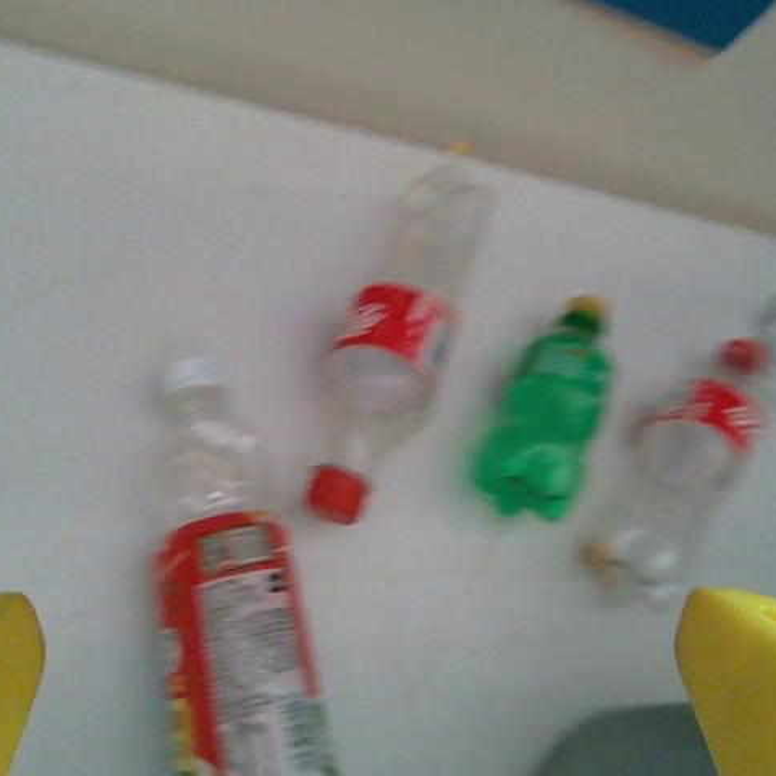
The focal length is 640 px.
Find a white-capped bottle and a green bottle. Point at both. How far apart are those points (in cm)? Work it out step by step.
White-capped bottle: pixel (233, 623), depth ≈ 24.4 cm
Green bottle: pixel (547, 413), depth ≈ 36.0 cm
Gap across the image ≈ 17.5 cm
Depth gap = 36.0 - 24.4 = 11.6 cm
Distance = √(gap across the image² + depth gap²) = √(17.5² + 11.6²) = 21.0 cm
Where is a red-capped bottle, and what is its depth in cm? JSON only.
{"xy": [387, 348], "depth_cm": 32.4}
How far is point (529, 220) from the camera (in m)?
0.50
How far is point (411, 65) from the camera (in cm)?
44.1
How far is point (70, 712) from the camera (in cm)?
26.3
